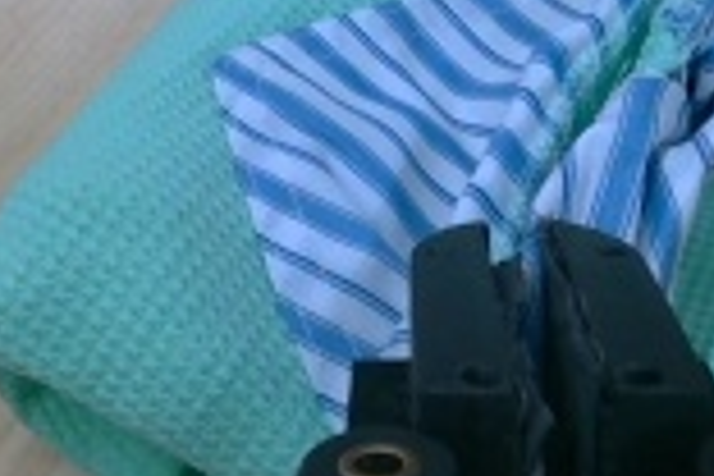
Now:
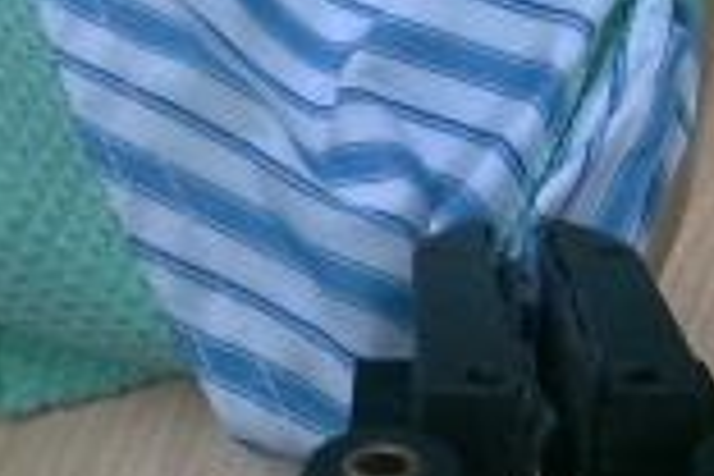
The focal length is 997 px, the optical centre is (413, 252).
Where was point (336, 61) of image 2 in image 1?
hidden
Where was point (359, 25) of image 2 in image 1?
hidden
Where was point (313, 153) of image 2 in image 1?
hidden
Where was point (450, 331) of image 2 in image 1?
on the gripper
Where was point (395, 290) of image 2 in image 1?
out of view
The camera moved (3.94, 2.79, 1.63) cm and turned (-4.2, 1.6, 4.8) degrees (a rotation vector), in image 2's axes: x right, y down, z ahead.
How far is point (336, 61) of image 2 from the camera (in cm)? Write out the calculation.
Match in image 1: hidden, so can't triangulate
Depth by eye ≈ 12.6 cm
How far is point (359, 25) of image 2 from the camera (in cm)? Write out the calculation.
Match in image 1: hidden, so can't triangulate
Depth by eye ≈ 13.1 cm
